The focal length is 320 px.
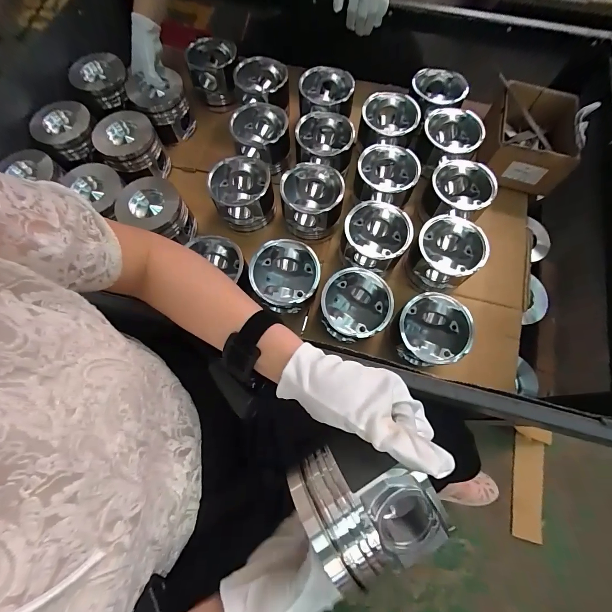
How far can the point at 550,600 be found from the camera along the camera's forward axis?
1061 mm

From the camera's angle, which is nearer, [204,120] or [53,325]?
[53,325]

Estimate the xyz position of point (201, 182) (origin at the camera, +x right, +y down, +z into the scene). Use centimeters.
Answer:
(-22.7, -26.7, 69.4)

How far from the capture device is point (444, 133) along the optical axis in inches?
26.22

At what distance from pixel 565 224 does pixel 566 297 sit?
0.577 ft

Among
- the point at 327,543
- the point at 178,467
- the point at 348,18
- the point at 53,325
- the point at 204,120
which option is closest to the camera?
the point at 53,325

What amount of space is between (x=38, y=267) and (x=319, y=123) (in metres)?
0.582

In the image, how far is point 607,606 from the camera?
1.004 meters

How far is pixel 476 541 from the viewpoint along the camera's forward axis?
94.9 cm

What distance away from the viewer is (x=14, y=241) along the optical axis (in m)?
0.197

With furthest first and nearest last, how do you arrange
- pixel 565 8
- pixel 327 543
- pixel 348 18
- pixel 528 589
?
pixel 565 8 → pixel 528 589 → pixel 348 18 → pixel 327 543

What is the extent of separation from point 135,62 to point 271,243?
1.717 ft

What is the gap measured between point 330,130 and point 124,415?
2.058ft

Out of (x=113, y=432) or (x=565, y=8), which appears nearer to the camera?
(x=113, y=432)

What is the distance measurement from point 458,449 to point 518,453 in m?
0.473

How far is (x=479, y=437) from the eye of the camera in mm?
1025

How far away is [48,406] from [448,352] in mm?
481

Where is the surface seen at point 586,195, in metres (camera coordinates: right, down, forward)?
(0.545, -0.214, 0.625)

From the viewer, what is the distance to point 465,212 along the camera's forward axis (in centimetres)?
56.8

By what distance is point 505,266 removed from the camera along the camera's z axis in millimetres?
628

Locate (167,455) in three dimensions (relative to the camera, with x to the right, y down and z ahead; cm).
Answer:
(-13.0, 14.0, 30.0)

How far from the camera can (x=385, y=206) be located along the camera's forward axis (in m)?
0.554

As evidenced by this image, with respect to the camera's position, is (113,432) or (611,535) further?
(611,535)
